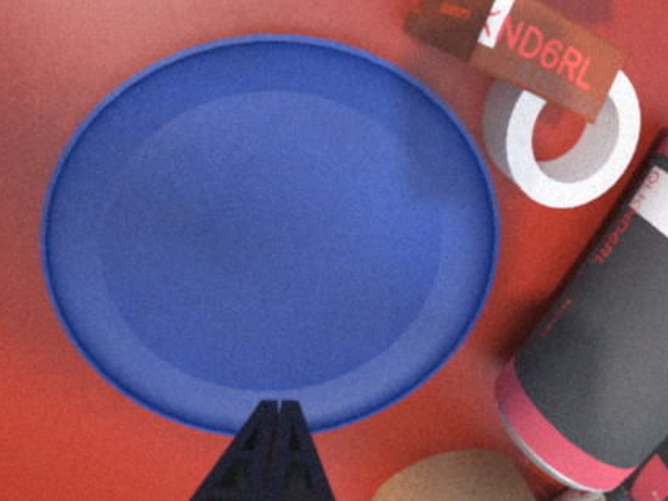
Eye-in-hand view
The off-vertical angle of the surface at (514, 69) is 90 degrees.
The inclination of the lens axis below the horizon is 60 degrees.
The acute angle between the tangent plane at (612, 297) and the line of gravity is 10 degrees.
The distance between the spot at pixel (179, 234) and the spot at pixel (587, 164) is 5 inches.
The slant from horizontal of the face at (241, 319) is 0 degrees.
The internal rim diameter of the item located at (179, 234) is 6 inches.
